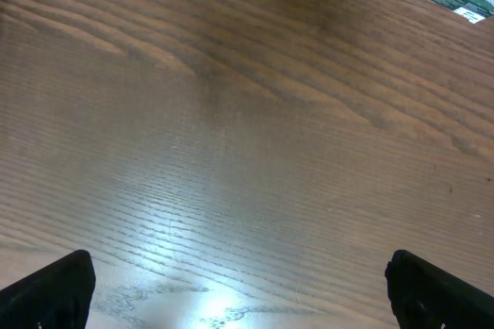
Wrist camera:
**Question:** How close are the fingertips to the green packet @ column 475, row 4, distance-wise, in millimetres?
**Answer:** ~296 mm.

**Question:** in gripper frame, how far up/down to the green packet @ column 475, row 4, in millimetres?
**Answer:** 78 mm up.

